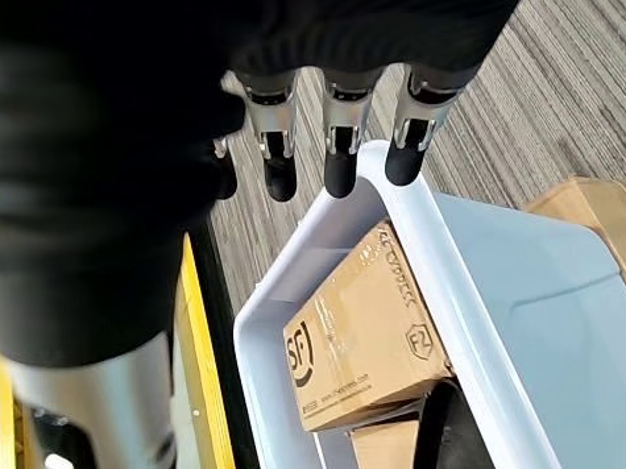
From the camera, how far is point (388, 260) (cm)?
30.3 centimeters.
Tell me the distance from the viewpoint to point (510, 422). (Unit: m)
0.181 meters.
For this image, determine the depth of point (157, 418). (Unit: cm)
7.2 centimeters.
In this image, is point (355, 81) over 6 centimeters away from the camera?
Yes.
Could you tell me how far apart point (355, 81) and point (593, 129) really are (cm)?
51.5 centimeters.
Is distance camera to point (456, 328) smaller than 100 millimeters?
No.
